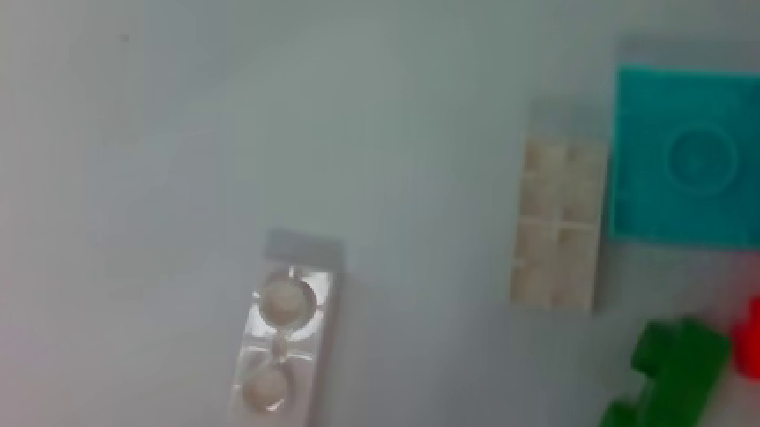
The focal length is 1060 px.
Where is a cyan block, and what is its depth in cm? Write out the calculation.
Location: (700, 159)
Opposite edges: (696, 243), (708, 73)
Size in pixels = √((708 − 696)² + (243 − 73)²) = 170 px
Physical size ≈ 3.1 cm
Depth = focal length × physical size / size in pixels = 1060 × 3.1 / 170 = 19.3 cm
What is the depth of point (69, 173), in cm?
21.4
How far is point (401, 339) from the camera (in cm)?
20.2
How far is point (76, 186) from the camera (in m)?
0.214
